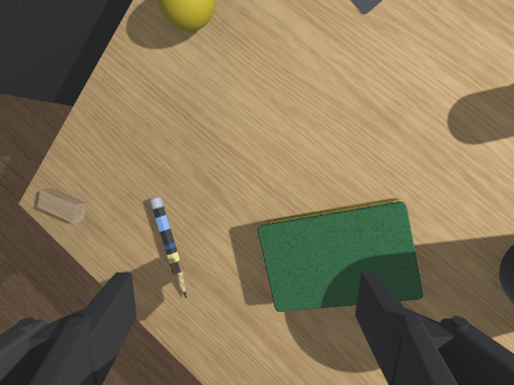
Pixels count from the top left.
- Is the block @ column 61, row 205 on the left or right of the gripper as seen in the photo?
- left
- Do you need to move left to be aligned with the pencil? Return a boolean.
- true
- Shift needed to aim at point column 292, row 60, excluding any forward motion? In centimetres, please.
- right by 3.5 centimetres, then up by 10.2 centimetres
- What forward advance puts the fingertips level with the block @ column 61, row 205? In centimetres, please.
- 17.5 centimetres
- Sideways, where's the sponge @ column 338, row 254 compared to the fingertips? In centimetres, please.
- right by 6.5 centimetres
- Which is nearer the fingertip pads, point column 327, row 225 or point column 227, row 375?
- point column 327, row 225
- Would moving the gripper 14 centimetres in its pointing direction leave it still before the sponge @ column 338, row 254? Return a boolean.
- false
